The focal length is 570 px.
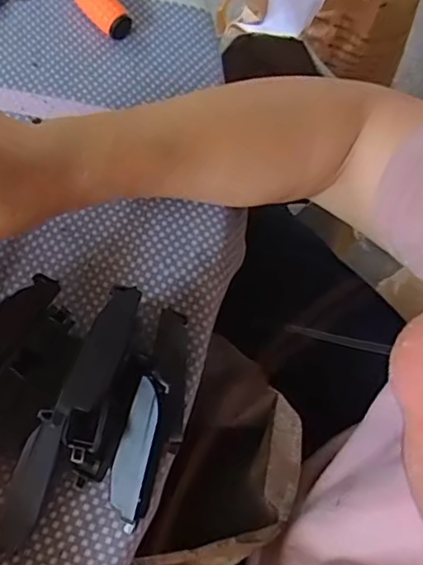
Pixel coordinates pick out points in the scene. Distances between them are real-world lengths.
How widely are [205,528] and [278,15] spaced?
0.970m

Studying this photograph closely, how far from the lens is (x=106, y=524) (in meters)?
0.281

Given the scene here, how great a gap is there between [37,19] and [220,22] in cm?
90.8

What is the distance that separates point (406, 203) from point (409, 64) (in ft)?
4.437

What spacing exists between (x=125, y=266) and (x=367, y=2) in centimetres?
71.2

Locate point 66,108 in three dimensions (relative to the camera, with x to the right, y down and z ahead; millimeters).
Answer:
(-98, -116, 364)

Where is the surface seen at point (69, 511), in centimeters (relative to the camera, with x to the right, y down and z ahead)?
(-7.2, 11.5, 28.0)

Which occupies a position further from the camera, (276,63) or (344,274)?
(276,63)

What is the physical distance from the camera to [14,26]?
0.387 metres

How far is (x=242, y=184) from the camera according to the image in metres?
0.336

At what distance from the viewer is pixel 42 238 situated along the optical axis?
1.079 feet

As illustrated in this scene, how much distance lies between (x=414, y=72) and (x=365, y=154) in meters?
1.351

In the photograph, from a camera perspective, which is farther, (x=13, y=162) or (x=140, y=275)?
(x=140, y=275)

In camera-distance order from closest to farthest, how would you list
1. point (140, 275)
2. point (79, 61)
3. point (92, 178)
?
point (92, 178), point (140, 275), point (79, 61)

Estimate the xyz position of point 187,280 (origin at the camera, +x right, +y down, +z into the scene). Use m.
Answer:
(-0.016, -0.002, 0.335)

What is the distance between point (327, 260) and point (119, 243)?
9.94 inches

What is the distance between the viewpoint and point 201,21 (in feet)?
1.353

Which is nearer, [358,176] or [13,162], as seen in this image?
[13,162]

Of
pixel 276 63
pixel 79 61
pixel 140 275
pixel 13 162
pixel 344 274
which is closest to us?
pixel 13 162

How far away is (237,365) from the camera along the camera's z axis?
533mm

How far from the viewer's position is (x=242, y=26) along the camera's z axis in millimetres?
1161

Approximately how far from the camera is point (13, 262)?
0.320m

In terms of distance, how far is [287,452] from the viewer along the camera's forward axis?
457 mm
